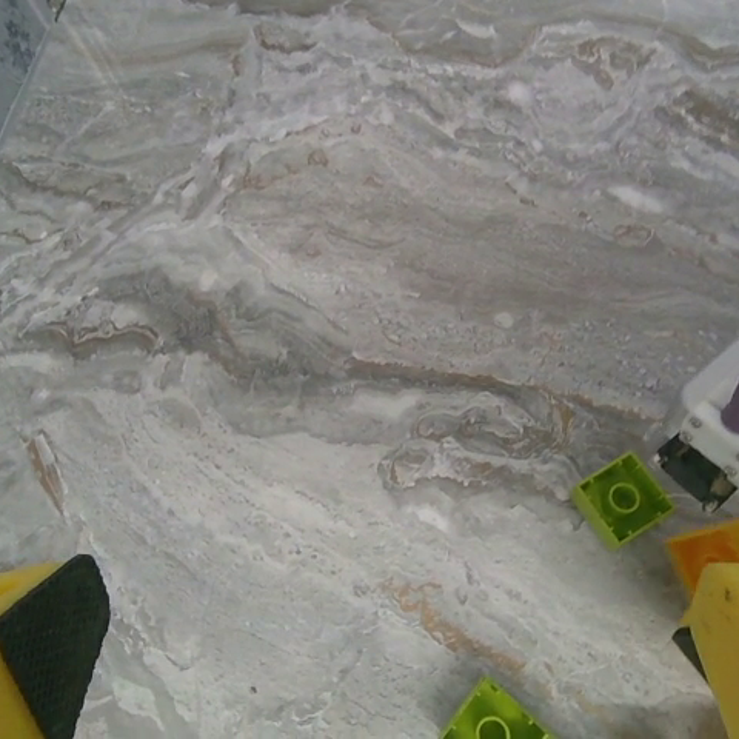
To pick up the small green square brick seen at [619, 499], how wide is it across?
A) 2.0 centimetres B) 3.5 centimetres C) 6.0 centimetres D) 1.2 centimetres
B)
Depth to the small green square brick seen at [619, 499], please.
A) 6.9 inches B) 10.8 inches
B)
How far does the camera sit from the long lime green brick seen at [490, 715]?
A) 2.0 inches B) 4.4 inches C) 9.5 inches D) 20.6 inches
C)
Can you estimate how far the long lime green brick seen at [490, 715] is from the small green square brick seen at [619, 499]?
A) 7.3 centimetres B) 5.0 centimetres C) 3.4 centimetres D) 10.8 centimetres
D)
